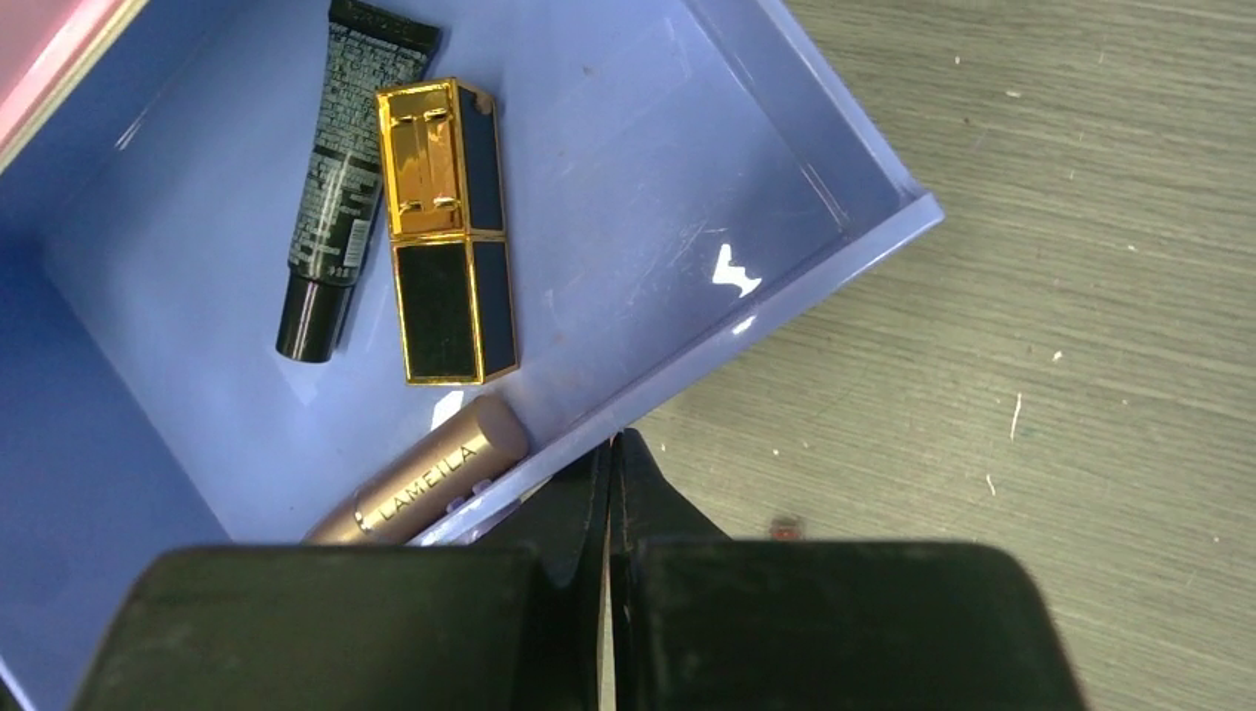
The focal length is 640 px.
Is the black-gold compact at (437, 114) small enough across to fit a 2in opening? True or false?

true

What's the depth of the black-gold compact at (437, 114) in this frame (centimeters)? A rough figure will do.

around 16cm

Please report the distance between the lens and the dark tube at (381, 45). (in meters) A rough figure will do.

around 0.17m

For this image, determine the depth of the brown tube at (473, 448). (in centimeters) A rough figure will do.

around 17cm

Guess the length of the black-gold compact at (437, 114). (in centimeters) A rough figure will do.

around 7cm

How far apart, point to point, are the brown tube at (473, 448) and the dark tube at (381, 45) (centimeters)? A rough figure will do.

around 11cm

